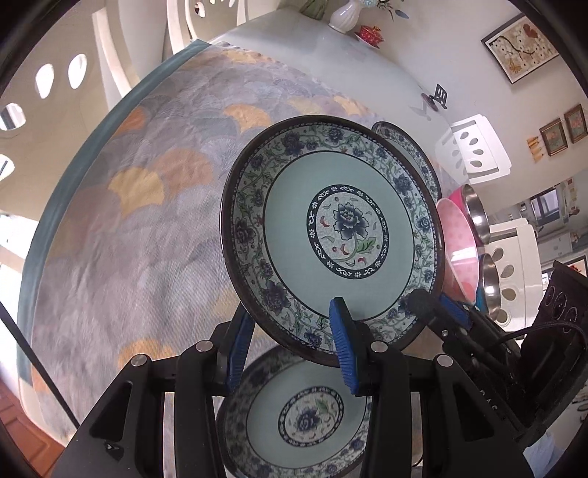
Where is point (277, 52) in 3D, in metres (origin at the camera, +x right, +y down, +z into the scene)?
(-0.031, -0.387, 0.326)

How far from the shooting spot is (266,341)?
156 mm

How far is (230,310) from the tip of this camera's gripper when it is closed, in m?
0.05

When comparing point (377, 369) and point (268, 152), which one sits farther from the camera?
point (268, 152)

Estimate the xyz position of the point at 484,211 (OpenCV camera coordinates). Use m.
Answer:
(0.369, -0.068, 0.317)

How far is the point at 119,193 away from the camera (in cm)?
13.8

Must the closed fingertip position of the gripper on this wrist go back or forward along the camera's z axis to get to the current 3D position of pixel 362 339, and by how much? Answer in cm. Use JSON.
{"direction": "back", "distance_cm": 5.3}

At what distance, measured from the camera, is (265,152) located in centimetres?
11.8

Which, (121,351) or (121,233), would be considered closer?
(121,351)

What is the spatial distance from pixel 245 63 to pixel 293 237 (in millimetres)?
283

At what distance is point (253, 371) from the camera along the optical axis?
143 mm

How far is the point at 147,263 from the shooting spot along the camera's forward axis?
0.453ft

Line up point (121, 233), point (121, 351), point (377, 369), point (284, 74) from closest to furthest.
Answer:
point (377, 369)
point (121, 351)
point (121, 233)
point (284, 74)

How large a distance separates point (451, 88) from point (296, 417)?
1173 mm

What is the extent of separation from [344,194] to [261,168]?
0.06 metres

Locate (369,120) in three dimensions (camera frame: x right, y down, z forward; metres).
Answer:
(0.123, -0.201, 0.308)

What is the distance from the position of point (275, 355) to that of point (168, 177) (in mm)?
163

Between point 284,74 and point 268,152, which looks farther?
point 284,74

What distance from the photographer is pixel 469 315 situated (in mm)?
123

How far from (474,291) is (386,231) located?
19.5 cm

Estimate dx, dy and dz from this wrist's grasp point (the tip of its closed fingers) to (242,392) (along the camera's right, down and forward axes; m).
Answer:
(-0.036, 0.071, 0.005)

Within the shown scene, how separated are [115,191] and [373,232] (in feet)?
0.65

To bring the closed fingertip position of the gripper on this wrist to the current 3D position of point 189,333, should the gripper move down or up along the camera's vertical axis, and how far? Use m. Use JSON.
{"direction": "down", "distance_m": 0.026}

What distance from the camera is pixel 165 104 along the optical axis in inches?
6.82

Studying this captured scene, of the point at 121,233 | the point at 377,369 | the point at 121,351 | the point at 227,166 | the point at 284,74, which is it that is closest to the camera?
the point at 377,369

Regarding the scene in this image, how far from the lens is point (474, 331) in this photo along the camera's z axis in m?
0.12

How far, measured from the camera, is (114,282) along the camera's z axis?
123 mm
